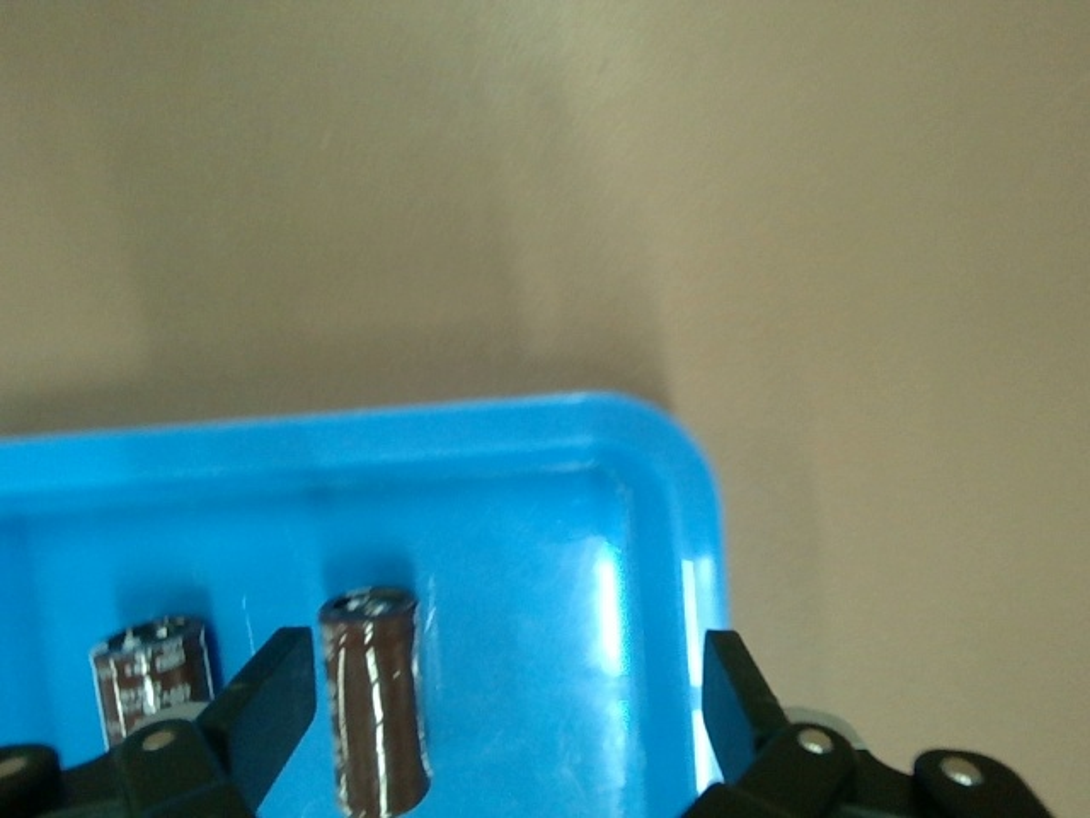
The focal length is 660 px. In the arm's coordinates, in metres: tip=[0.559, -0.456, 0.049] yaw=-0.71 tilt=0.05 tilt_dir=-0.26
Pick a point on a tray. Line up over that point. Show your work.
Tray: at (550, 524)
Going straight down, the gripper lands at: (512, 596)
Offset right in the picture ≈ 0.013 m
Offset up in the picture ≈ 0.025 m
Picture right, in the arm's axes = (cos(yaw), sin(yaw)) = (cos(-0.71), sin(-0.71)) = (0.758, -0.652)
Picture up, in the arm's axes = (-sin(yaw), cos(yaw)) = (0.652, 0.758)
Move = offset right × picture right + offset up × picture up = 0.013 × (0.758, -0.652) + 0.025 × (0.652, 0.758) = (0.026, 0.010) m
Goal = tip + move = (0.559, -0.456) + (0.026, 0.010) = (0.585, -0.446) m
Length of the move = √(0.026² + 0.010²) = 0.028 m
Already lined up (within 0.02 m)? 0.028 ≥ 0.02, so no
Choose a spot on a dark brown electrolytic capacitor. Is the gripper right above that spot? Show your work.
Dark brown electrolytic capacitor: at (368, 626)
Going straight down, the gripper lands at: (512, 596)
Offset right in the picture ≈ -0.039 m
Offset up in the picture ≈ 0.005 m (measured parallel to the ground, though from here the point appears below the landing spot)
Picture right, in the arm's axes = (cos(yaw), sin(yaw)) = (cos(-0.71), sin(-0.71)) = (0.758, -0.652)
Picture up, in the arm's axes = (-sin(yaw), cos(yaw)) = (0.652, 0.758)
Move = offset right × picture right + offset up × picture up = -0.039 × (0.758, -0.652) + 0.005 × (0.652, 0.758) = (-0.026, 0.029) m
Goal = tip + move = (0.559, -0.456) + (-0.026, 0.029) = (0.533, -0.427) m
Length of the move = √((-0.026)² + 0.029²) = 0.039 m
Lined up (within 0.02 m)? 0.039 ≥ 0.02, so no
